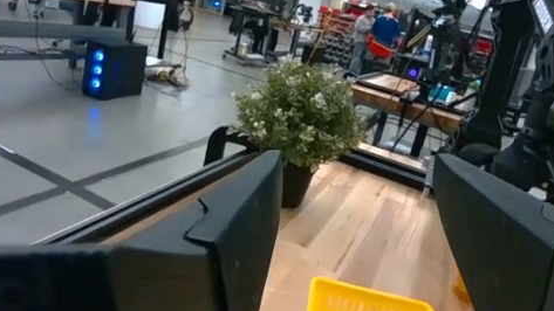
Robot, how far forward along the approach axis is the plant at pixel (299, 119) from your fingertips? Around 36.9 centimetres to go.
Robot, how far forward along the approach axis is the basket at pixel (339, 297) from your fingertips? Around 16.6 centimetres to go.
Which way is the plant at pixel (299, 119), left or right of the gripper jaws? Left, judging by the image.
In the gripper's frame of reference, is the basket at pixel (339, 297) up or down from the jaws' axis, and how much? Target offset 22.3 centimetres down.
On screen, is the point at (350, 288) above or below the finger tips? The point at (350, 288) appears below the finger tips in the picture.
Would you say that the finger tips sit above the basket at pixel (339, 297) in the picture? Yes.
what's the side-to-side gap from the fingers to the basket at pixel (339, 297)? That's 0.2 centimetres to the left.
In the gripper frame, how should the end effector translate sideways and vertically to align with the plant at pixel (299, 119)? Move the gripper 5.1 centimetres to the left and 13.1 centimetres down.
